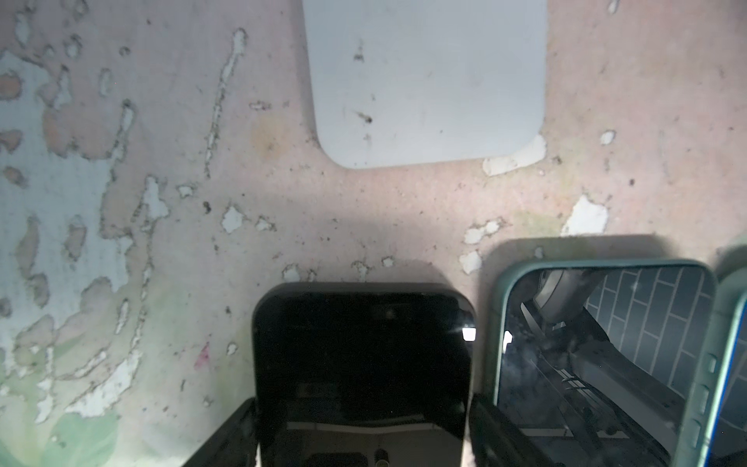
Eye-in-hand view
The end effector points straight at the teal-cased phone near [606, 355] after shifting 9 centimeters right and 2 centimeters up.
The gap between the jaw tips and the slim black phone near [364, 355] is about 2 centimeters.
